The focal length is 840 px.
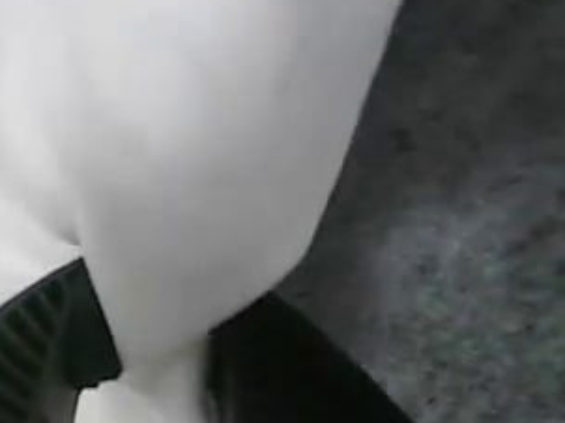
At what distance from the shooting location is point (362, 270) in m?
0.15

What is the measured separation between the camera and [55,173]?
128 millimetres

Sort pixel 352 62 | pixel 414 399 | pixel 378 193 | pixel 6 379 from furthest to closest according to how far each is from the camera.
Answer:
pixel 414 399, pixel 378 193, pixel 352 62, pixel 6 379

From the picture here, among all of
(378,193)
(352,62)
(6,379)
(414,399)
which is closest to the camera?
(6,379)

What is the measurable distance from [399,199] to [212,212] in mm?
32

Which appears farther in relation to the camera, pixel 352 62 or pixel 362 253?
pixel 362 253

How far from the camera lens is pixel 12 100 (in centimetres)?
12.4

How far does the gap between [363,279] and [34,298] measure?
0.198 ft

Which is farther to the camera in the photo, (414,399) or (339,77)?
(414,399)

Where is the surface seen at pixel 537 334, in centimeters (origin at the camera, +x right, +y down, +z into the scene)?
(4.5, 2.1, 15.9)

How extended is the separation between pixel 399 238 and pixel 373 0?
0.05 metres

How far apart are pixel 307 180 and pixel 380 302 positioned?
34 millimetres

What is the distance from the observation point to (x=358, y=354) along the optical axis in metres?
0.16

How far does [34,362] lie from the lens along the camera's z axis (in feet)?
0.34

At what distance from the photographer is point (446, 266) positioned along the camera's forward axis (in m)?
0.15

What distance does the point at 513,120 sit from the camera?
133mm

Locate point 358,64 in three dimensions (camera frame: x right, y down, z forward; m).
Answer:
(0.011, -0.021, 0.120)

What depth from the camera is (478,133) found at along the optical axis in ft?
0.44

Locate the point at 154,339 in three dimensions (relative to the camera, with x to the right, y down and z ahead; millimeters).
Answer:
(-20, 20, 133)

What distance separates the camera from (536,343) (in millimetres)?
160

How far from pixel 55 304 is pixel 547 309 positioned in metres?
0.09

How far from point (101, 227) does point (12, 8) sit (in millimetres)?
36

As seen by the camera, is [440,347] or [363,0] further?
[440,347]
